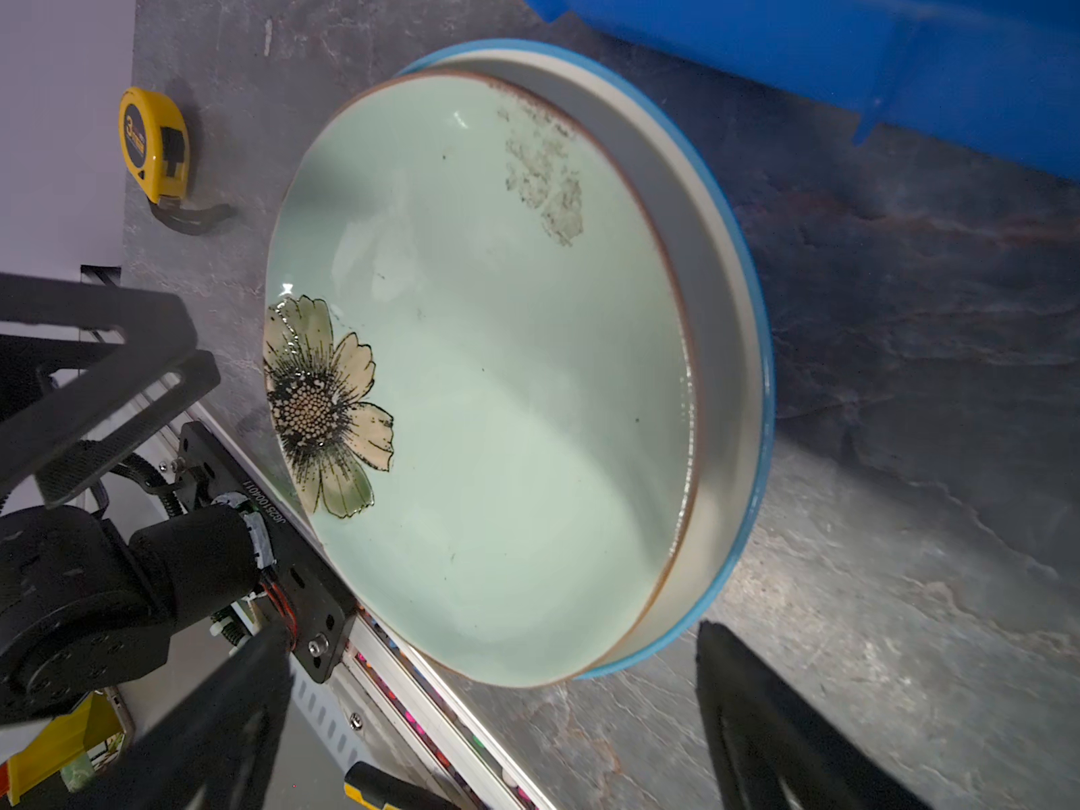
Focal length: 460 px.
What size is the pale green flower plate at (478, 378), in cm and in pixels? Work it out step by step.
True span ≈ 18.1 cm
Edge pixels: (407, 78), (554, 680)
Span in pixels = √((554 - 407)² + (680 - 78)²) = 620 px
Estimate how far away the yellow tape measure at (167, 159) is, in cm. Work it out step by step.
True span ≈ 4.2 cm
Edge pixels: (134, 178), (190, 148)
Span in pixels = √((190 - 134)² + (178 - 148)²) = 64 px
Depth = focal length × true span / span in pixels = 460 × 4.2 / 64 = 30.2 cm
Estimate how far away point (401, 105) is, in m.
0.144
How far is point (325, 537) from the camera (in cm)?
21.6
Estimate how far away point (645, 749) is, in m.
0.183
